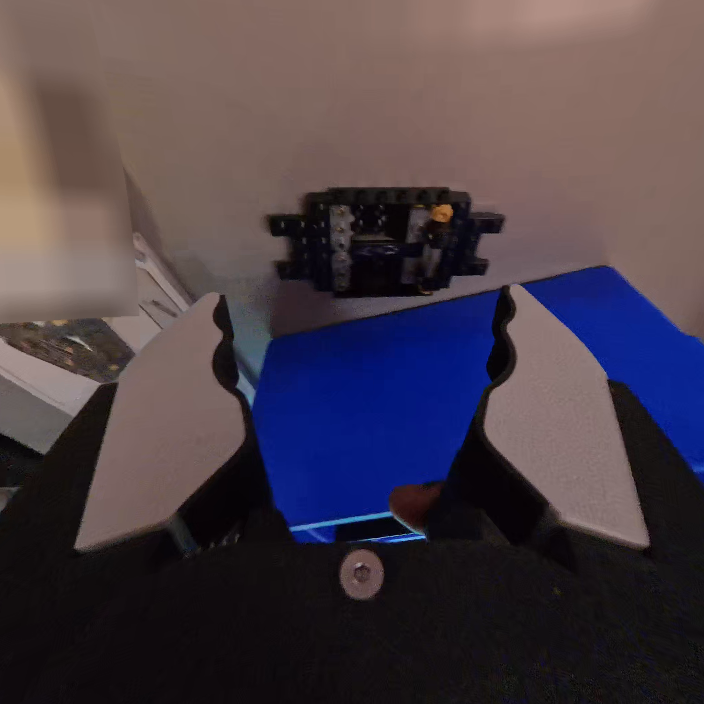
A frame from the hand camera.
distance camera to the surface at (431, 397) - 15.9cm
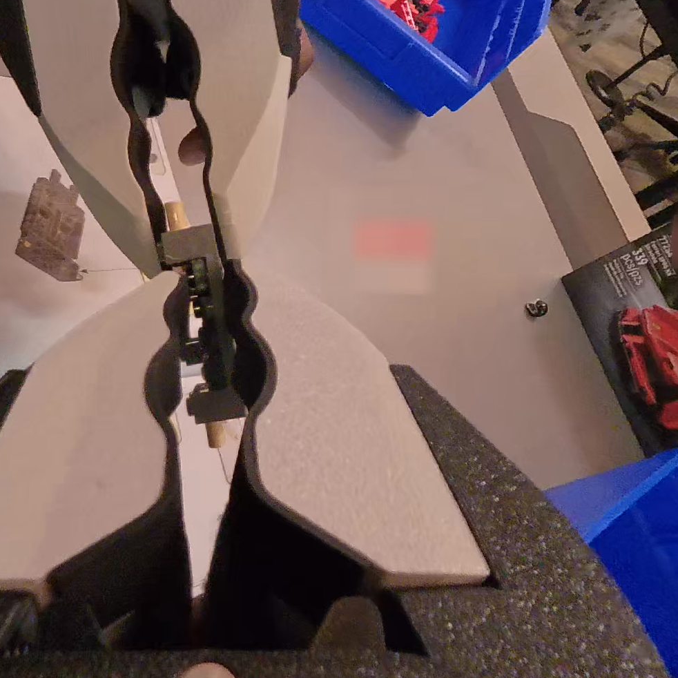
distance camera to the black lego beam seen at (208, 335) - 13.9cm
